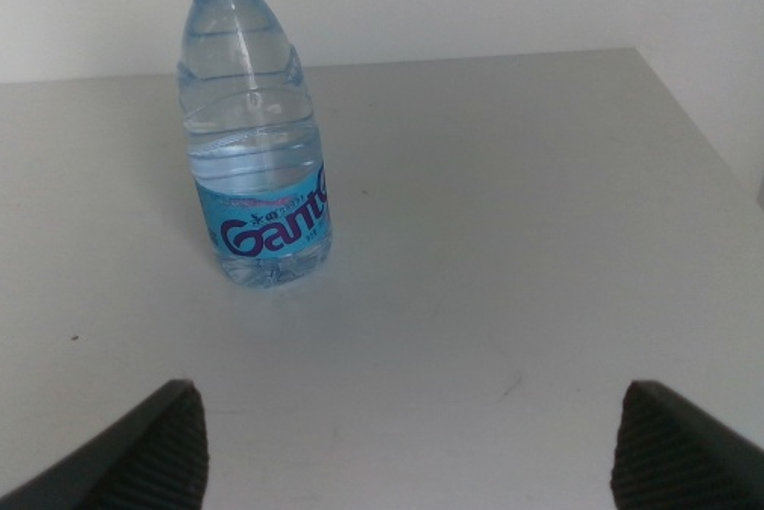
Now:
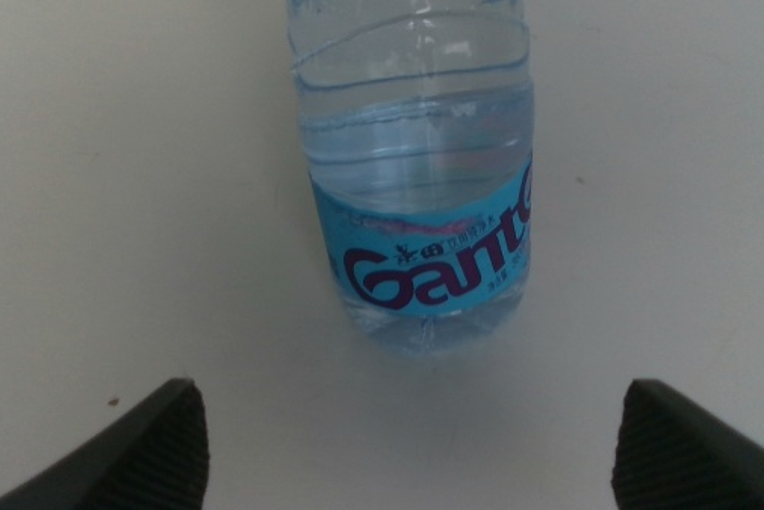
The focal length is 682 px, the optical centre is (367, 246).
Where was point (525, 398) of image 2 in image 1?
[333, 302]
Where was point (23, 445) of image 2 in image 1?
[16, 370]
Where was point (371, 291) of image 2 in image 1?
[238, 246]
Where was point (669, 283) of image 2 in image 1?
[412, 238]
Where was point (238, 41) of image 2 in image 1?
[114, 117]
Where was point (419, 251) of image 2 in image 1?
[264, 217]
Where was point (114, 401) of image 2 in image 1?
[75, 337]
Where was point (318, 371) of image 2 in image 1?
[208, 307]
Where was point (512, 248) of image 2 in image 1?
[317, 216]
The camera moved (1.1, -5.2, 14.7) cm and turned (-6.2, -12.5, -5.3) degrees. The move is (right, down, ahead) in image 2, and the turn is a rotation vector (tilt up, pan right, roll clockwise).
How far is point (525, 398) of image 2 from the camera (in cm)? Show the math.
Match in image 1: (333, 302)
Lens distortion: small
Corrected for the turn = (333, 302) rotated by (6.2, 12.5, 5.3) degrees = (481, 232)
Disparity in y = 232 - 398 = -166 px
Pixels from centre = 232 - 246 = -14 px
Depth = (focal length * move down - pixels from centre * move ahead) / disparity = (682 * (-5.2) - (-14) * 14.7) / (-166) = (-3546.4 - (-205.8)) / (-166) = -3340.6 / (-166) = 20.1 cm
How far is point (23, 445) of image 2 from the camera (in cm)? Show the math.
Match in image 1: (16, 370)
Lens distortion: small
Corrected for the turn = (16, 370) rotated by (6.2, 12.5, 5.3) degrees = (185, 265)
Disparity in y = 265 - 445 = -180 px
Pixels from centre = 265 - 246 = 19 px
Depth = (focal length * move down - pixels from centre * move ahead) / disparity = (682 * (-5.2) - 19 * 14.7) / (-180) = (-3546.4 - 279.3) / (-180) = -3825.7 / (-180) = 21.3 cm
